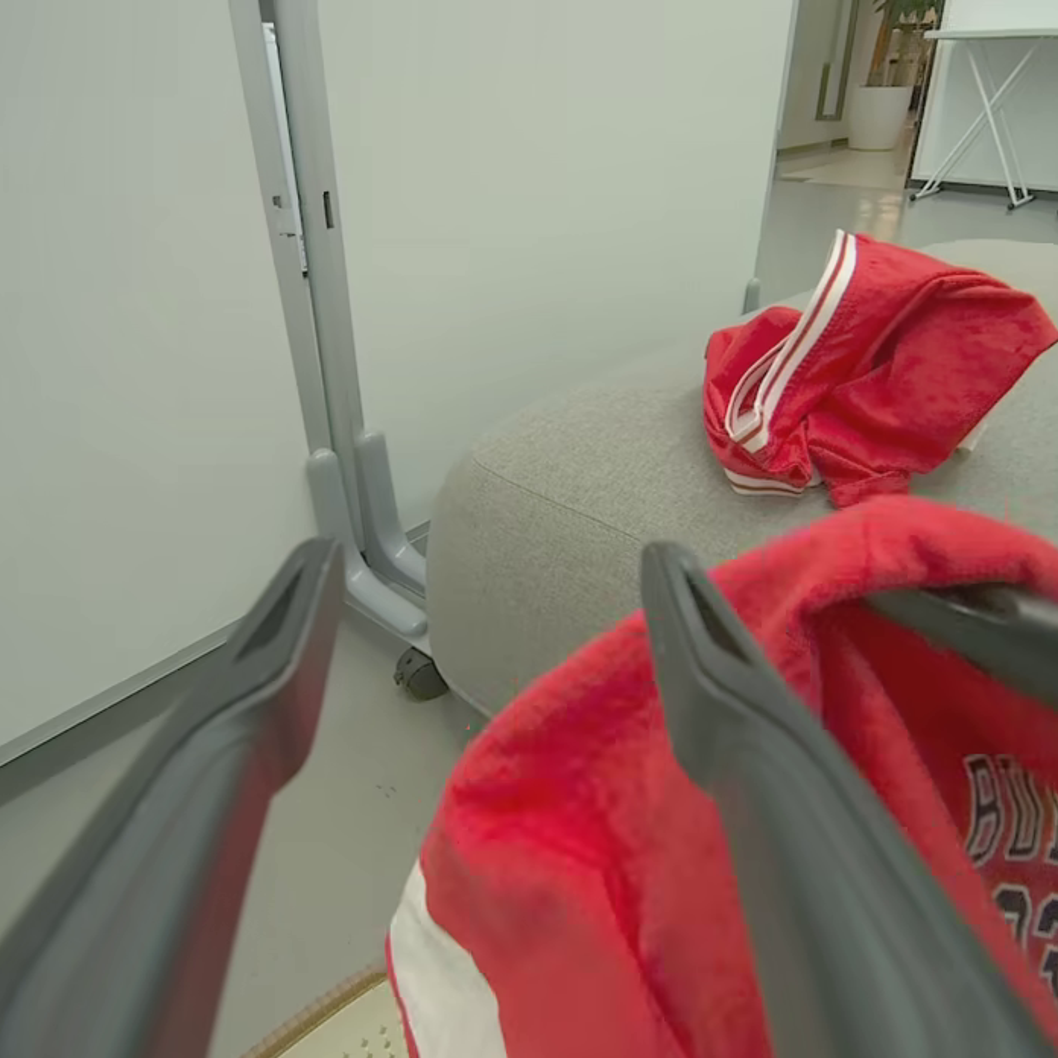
1. From the viewpoint of someone looking back toward the camera, is the cloth at column 858, row 385 on their left or right?
left
2. Which way must the camera pan, left or right, for the cloth at column 858, row 385 to arrive at the middle of the frame?
right
